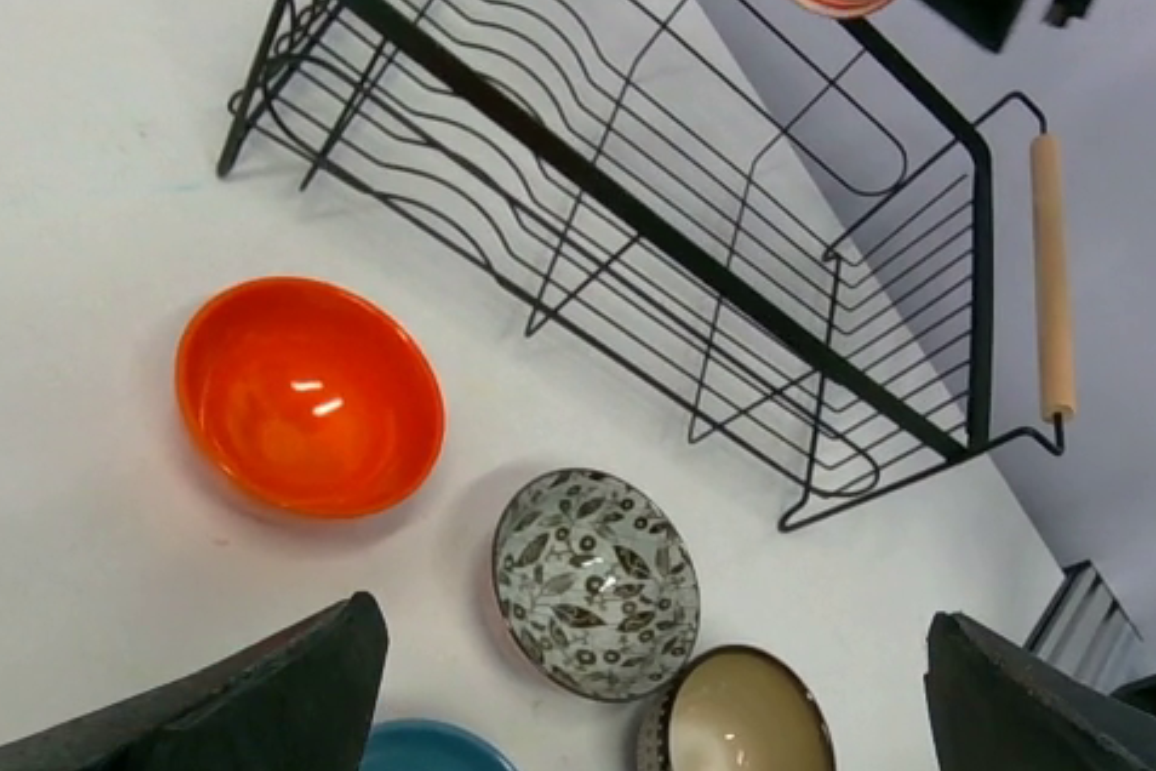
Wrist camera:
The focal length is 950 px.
For grasp planning: is the width of the patterned bowl at (592,568) less than 2 inches? Answer yes or no.
=> no
The patterned bowl at (592,568) is where the dish rack at (851,374) has to end up. Which way does it move, left or right?
=> left
Compared with the dish rack at (851,374), is the patterned bowl at (592,568) down or up in the picture?
=> down
